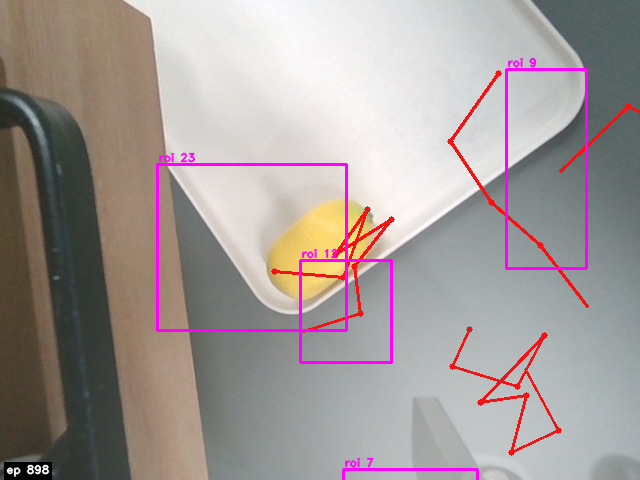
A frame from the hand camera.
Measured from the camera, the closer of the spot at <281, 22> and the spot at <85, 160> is the spot at <85, 160>.
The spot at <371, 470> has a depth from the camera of 0.375 metres.
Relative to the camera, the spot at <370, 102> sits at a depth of 0.353 metres.
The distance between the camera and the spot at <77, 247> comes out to 0.118 metres.
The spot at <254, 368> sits 0.394 metres from the camera.
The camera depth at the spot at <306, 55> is 0.362 metres.
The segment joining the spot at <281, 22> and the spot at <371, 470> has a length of 0.343 metres.
